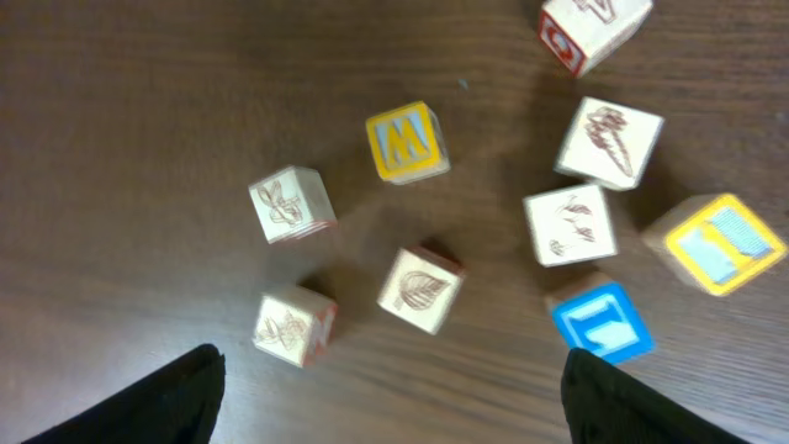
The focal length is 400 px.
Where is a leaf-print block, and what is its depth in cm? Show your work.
Location: (425, 276)
Edge pixels: (390, 273), (451, 302)
Apparent size = √((451 - 390)² + (302 - 273)²) = 68 px
Real size ≈ 3.2 cm
Depth = focal length × real size / apparent size = 400 × 3.2 / 68 = 18.8 cm
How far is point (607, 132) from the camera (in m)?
0.17
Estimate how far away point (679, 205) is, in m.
0.18
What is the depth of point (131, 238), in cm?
27.6
